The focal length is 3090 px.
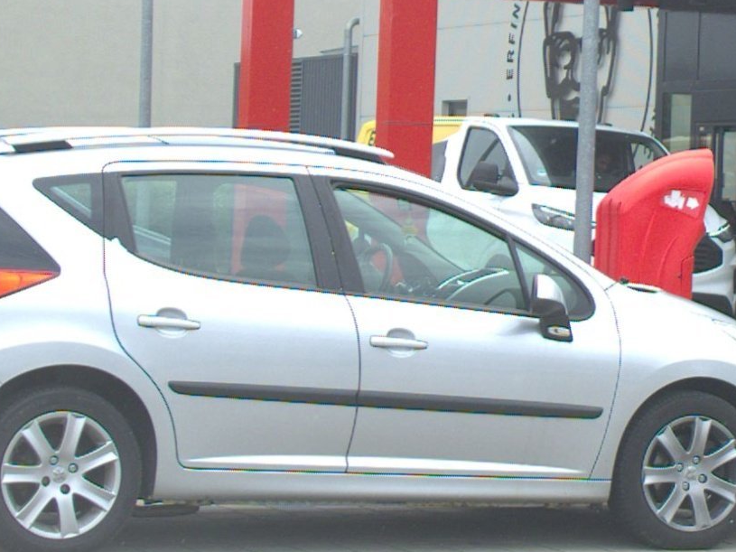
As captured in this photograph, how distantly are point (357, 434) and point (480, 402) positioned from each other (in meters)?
0.50

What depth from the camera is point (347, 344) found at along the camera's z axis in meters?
11.1

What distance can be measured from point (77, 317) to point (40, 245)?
0.97 feet

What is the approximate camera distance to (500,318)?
11550mm

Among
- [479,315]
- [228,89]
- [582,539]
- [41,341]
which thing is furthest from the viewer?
[228,89]

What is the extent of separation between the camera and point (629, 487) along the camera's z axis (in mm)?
11640

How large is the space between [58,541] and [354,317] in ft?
4.43

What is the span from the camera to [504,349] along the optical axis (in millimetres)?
11403

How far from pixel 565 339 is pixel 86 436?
1910 millimetres

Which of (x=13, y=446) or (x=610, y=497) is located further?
(x=610, y=497)

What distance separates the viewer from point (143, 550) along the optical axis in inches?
446

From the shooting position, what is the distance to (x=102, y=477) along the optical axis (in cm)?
1077

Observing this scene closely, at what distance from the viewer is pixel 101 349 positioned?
10769 mm

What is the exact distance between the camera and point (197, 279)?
10903 millimetres

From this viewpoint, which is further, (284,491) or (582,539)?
(582,539)

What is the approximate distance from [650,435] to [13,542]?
2.48 meters

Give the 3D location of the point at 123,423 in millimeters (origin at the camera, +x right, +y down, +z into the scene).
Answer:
(-856, 511, 10854)

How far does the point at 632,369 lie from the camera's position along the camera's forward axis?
11607mm

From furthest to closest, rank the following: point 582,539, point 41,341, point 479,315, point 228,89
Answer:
1. point 228,89
2. point 582,539
3. point 479,315
4. point 41,341

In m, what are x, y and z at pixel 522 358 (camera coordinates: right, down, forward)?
(0.57, 0.30, 11.40)

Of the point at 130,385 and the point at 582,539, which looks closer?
the point at 130,385

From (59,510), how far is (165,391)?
1.84 feet

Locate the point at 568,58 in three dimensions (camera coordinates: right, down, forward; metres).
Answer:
(2.22, -2.39, 34.17)
